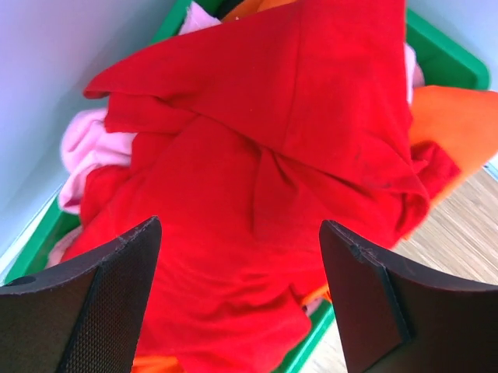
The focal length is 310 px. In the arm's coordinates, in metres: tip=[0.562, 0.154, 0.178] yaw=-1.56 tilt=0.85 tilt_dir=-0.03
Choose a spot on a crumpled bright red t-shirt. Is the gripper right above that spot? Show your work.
Crumpled bright red t-shirt: at (257, 155)
Going straight down, the gripper lands at: (240, 215)
Gap right in the image ≈ 0.011 m
Gap up in the image ≈ 0.037 m
Image right, in the arm's axes = (cos(yaw), sin(yaw)) = (cos(-1.56), sin(-1.56)) = (0.011, -1.000)
Image up, in the arm's axes = (-sin(yaw), cos(yaw)) = (1.000, 0.011)
Move = gap right · image right + gap up · image up = 0.011 · (0.011, -1.000) + 0.037 · (1.000, 0.011) = (0.037, -0.011) m
New position = tip + move = (0.562, 0.154) + (0.037, -0.011) = (0.599, 0.143) m
Length of the move = √(0.037² + (-0.011)²) = 0.039 m
Lined up (within 0.02 m)? 0.039 ≥ 0.02, so no
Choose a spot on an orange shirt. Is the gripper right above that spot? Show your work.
Orange shirt: at (459, 125)
Going straight down, the gripper lands at: (240, 215)
Gap right in the image ≈ 0.173 m
Gap up in the image ≈ 0.064 m
Image right, in the arm's axes = (cos(yaw), sin(yaw)) = (cos(-1.56), sin(-1.56)) = (0.011, -1.000)
Image up, in the arm's axes = (-sin(yaw), cos(yaw)) = (1.000, 0.011)
Move = gap right · image right + gap up · image up = 0.173 · (0.011, -1.000) + 0.064 · (1.000, 0.011) = (0.066, -0.172) m
New position = tip + move = (0.562, 0.154) + (0.066, -0.172) = (0.628, -0.018) m
Length of the move = √(0.066² + (-0.172)²) = 0.184 m
Lined up (within 0.02 m)? 0.184 ≥ 0.02, so no
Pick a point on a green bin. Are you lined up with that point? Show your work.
Green bin: at (447, 50)
Going straight down, the gripper lands at: (240, 215)
Gap right in the image ≈ 0.176 m
Gap up in the image ≈ 0.130 m
Image right, in the arm's axes = (cos(yaw), sin(yaw)) = (cos(-1.56), sin(-1.56)) = (0.011, -1.000)
Image up, in the arm's axes = (-sin(yaw), cos(yaw)) = (1.000, 0.011)
Move = gap right · image right + gap up · image up = 0.176 · (0.011, -1.000) + 0.130 · (1.000, 0.011) = (0.132, -0.175) m
New position = tip + move = (0.562, 0.154) + (0.132, -0.175) = (0.694, -0.021) m
Length of the move = √(0.132² + (-0.175)²) = 0.219 m
Lined up (within 0.02 m)? 0.219 ≥ 0.02, so no
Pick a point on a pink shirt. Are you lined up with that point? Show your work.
Pink shirt: at (82, 155)
Going straight down, the gripper lands at: (240, 215)
Gap right in the image ≈ -0.109 m
Gap up in the image ≈ 0.038 m
Image right, in the arm's axes = (cos(yaw), sin(yaw)) = (cos(-1.56), sin(-1.56)) = (0.011, -1.000)
Image up, in the arm's axes = (-sin(yaw), cos(yaw)) = (1.000, 0.011)
Move = gap right · image right + gap up · image up = -0.109 · (0.011, -1.000) + 0.038 · (1.000, 0.011) = (0.037, 0.109) m
New position = tip + move = (0.562, 0.154) + (0.037, 0.109) = (0.599, 0.263) m
Length of the move = √(0.037² + 0.109²) = 0.115 m
Lined up (within 0.02 m)? 0.115 ≥ 0.02, so no
